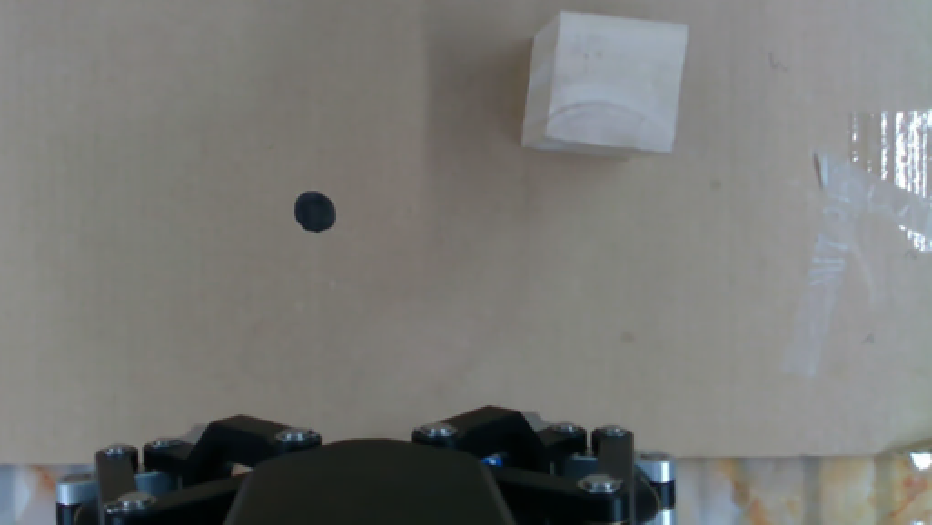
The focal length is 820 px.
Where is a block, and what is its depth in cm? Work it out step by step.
Pixel: (605, 59)
Endpoints: (597, 153), (612, 16)
Size in pixels = sqrt((612 - 597)**2 + (153 - 16)**2) = 138 px
Real size ~ 6.3 cm
Depth = focal length * real size / size in pixels = 820 * 6.3 / 138 = 37.4 cm
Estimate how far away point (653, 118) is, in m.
0.38
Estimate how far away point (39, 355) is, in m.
0.44
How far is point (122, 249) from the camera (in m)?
0.44
